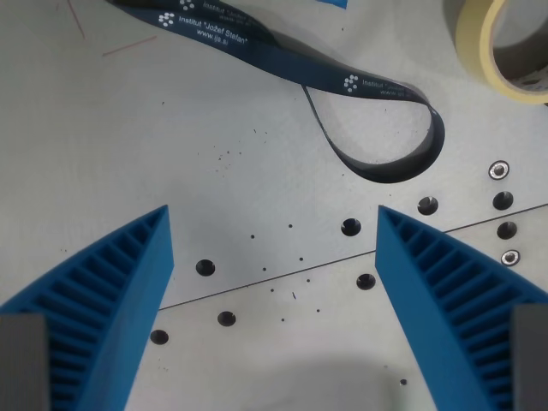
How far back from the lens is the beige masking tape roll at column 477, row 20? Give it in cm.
36.3 centimetres
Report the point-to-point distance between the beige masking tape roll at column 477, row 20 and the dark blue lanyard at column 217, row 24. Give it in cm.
18.7 centimetres
